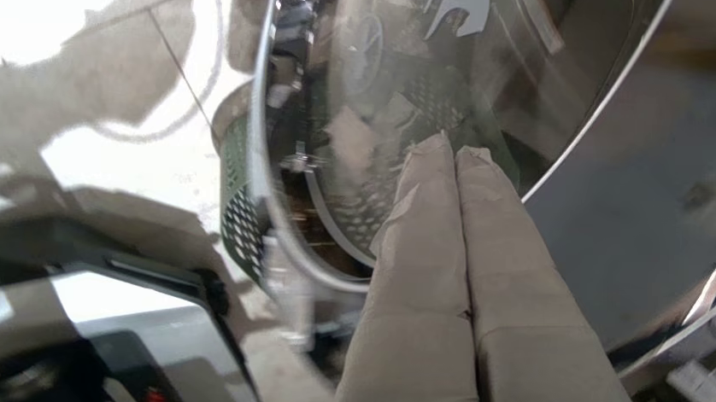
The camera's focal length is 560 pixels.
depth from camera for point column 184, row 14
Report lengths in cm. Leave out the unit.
84.1
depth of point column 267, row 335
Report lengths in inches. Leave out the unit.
44.4
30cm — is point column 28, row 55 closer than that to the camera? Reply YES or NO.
NO
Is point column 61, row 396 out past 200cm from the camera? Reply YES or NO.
NO
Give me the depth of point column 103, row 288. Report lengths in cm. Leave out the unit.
73.7
